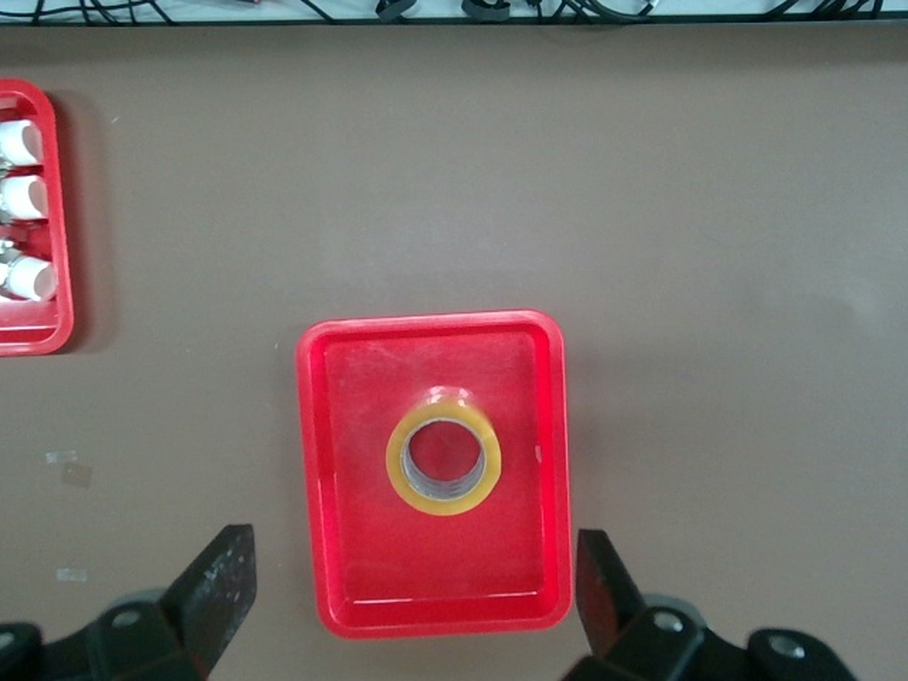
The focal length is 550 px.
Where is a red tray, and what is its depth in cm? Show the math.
Position in the image: (402, 571)
Opposite edges: (428, 317), (445, 633)
Span in pixels = sqrt((445 - 428)^2 + (633 - 317)^2) = 316 px
Actual span ≈ 32.9 cm
Depth = focal length * actual span / span in pixels = 550 * 32.9 / 316 = 57.3 cm
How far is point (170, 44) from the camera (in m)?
0.550
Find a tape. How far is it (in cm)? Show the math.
Position in the image: (436, 497)
Opposite edges: (417, 405), (469, 509)
Span in pixels = sqrt((469 - 417)^2 + (509 - 405)^2) = 116 px
Actual span ≈ 11.4 cm
Depth = focal length * actual span / span in pixels = 550 * 11.4 / 116 = 54.1 cm
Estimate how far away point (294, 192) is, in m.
0.562
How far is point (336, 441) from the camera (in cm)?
58.2
